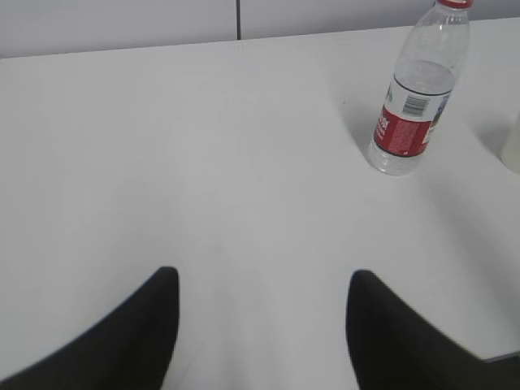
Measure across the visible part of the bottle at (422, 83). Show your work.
Real size ≈ 5.1 cm
Edges: (394, 73), (449, 94)
Size in pixels = √((449 − 394)² + (94 − 73)²) = 59 px
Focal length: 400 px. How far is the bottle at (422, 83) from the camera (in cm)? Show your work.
Depth = focal length × real size ÷ size in pixels = 400 × 5.1 ÷ 59 = 34.6 cm
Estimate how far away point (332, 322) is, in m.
0.322
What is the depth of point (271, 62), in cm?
59.2
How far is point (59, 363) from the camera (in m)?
0.071
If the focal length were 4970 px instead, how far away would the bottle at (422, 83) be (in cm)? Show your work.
Depth = focal length × real size ÷ size in pixels = 4970 × 5.1 ÷ 59 = 429.6 cm
